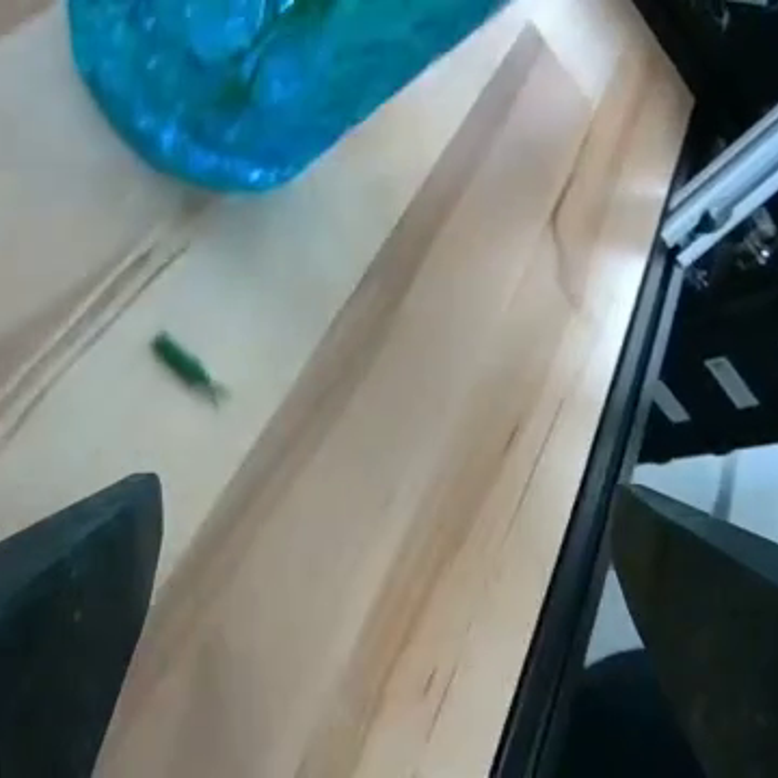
To bring the tool in line with the vase, nudge it left.
To bring the tool in line with the green scrap, nudge it left.
The green scrap lies ahead of the gripper tips, along the gripper axis, by 37 mm.
